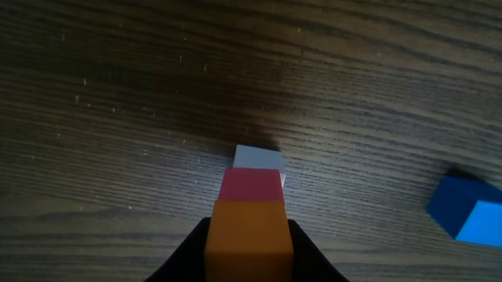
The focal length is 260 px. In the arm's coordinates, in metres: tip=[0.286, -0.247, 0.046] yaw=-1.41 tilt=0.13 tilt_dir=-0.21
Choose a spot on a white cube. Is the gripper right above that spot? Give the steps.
White cube: pixel (256, 157)
Going straight down, the gripper lands at: (247, 169)
Offset right in the picture ≈ 0.006 m
Offset up in the picture ≈ 0.012 m
Picture right, in the arm's axes = (cos(yaw), sin(yaw)) = (cos(-1.41), sin(-1.41)) = (0.160, -0.987)
Picture up, in the arm's axes = (-sin(yaw), cos(yaw)) = (0.987, 0.160)
Move = offset right * picture right + offset up * picture up = 0.006 * (0.160, -0.987) + 0.012 * (0.987, 0.160) = (0.013, -0.004) m
Target = tip + move = (0.286, -0.247) + (0.013, -0.004) = (0.299, -0.251) m
Distance to move = sqrt(0.013^2 + (-0.004)^2) = 0.014 m
Lined up (within 0.02 m)? 0.014 < 0.02, so yes
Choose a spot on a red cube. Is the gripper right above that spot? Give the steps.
Red cube: pixel (251, 184)
Going straight down, the gripper lands at: (247, 169)
Offset right in the picture ≈ 0.002 m
Offset up in the picture ≈ 0.015 m, after correcting for the viewing angle (in raw pixels, the point is below the landing spot)
Picture right, in the arm's axes = (cos(yaw), sin(yaw)) = (cos(-1.41), sin(-1.41)) = (0.160, -0.987)
Picture up, in the arm's axes = (-sin(yaw), cos(yaw)) = (0.987, 0.160)
Move = offset right * picture right + offset up * picture up = 0.002 * (0.160, -0.987) + 0.015 * (0.987, 0.160) = (0.015, 0.000) m
Target = tip + move = (0.286, -0.247) + (0.015, 0.000) = (0.301, -0.247) m
Distance to move = sqrt(0.015^2 + 0.000^2) = 0.015 m
Lined up (within 0.02 m)? 0.015 < 0.02, so yes
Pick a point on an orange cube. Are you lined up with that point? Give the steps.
Orange cube: pixel (247, 244)
Going straight down, the gripper lands at: (247, 169)
Offset right in the picture ≈ 0.001 m
Offset up in the picture ≈ 0.013 m, after correcting for the viewing angle (in raw pixels, the point is below the landing spot)
Picture right, in the arm's axes = (cos(yaw), sin(yaw)) = (cos(-1.41), sin(-1.41)) = (0.160, -0.987)
Picture up, in the arm's axes = (-sin(yaw), cos(yaw)) = (0.987, 0.160)
Move = offset right * picture right + offset up * picture up = 0.001 * (0.160, -0.987) + 0.013 * (0.987, 0.160) = (0.013, 0.001) m
Target = tip + move = (0.286, -0.247) + (0.013, 0.001) = (0.299, -0.246) m
Distance to move = sqrt(0.013^2 + 0.001^2) = 0.013 m
Lined up (within 0.02 m)? 0.013 < 0.02, so yes
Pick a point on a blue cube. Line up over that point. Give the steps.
Blue cube: pixel (464, 207)
Going straight down, the gripper lands at: (247, 169)
Offset right in the picture ≈ 0.112 m
Offset up in the picture ≈ -0.011 m
Picture right, in the arm's axes = (cos(yaw), sin(yaw)) = (cos(-1.41), sin(-1.41)) = (0.160, -0.987)
Picture up, in the arm's axes = (-sin(yaw), cos(yaw)) = (0.987, 0.160)
Move = offset right * picture right + offset up * picture up = 0.112 * (0.160, -0.987) + (-0.011) * (0.987, 0.160) = (0.007, -0.112) m
Target = tip + move = (0.286, -0.247) + (0.007, -0.112) = (0.293, -0.359) m
Distance to move = sqrt(0.007^2 + (-0.112)^2) = 0.112 m
Lined up already (within 0.02 m)? 0.112 >= 0.02, so no
